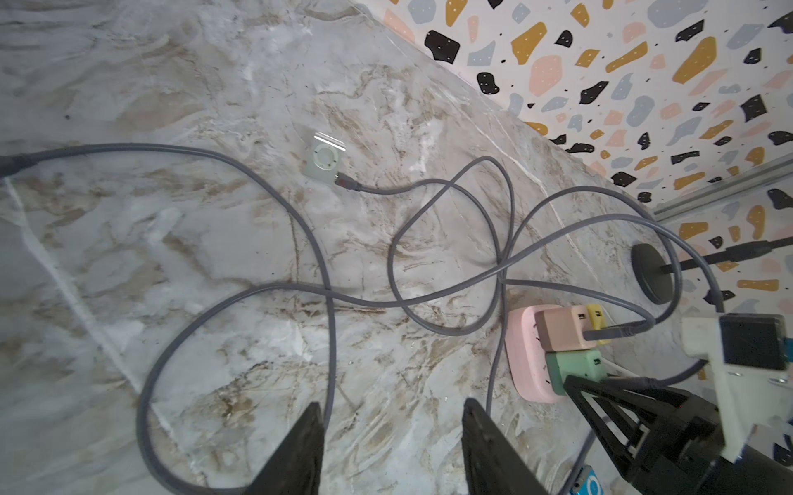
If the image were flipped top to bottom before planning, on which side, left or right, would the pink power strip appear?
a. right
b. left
a
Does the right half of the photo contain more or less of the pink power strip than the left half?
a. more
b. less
a
